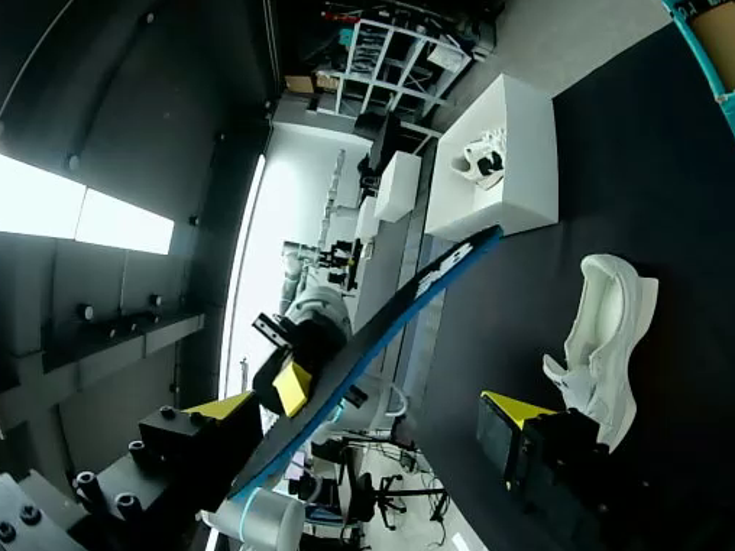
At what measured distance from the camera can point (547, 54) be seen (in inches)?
58.19

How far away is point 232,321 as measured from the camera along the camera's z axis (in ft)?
15.041

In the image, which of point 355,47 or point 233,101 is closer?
point 355,47

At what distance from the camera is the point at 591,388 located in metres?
0.256

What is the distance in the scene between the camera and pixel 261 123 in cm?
456.9

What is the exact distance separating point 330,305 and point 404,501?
304.9 cm

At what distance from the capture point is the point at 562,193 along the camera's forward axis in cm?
48.3

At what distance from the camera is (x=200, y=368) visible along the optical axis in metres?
4.476

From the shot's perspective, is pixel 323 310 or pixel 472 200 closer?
pixel 323 310

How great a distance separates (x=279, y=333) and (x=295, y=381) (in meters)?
0.081

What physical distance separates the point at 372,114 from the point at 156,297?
4.107m

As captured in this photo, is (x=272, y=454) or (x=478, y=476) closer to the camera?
(x=272, y=454)

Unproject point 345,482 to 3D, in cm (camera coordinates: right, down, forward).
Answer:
(-16.6, 148.6, 181.9)

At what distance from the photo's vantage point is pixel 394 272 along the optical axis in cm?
166.6

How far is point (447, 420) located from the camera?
754 mm

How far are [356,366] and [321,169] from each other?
496.6cm

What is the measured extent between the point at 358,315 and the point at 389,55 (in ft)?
11.464

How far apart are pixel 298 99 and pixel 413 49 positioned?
2.464 m

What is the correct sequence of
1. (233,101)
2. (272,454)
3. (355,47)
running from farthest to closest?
(233,101) → (355,47) → (272,454)

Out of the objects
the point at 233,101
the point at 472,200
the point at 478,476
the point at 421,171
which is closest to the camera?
the point at 478,476

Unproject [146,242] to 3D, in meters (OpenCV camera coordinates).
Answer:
(-1.613, -0.259, 1.790)

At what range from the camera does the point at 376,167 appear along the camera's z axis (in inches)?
139.43

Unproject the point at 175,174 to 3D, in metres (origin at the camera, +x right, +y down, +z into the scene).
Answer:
(-2.575, -1.385, 3.342)
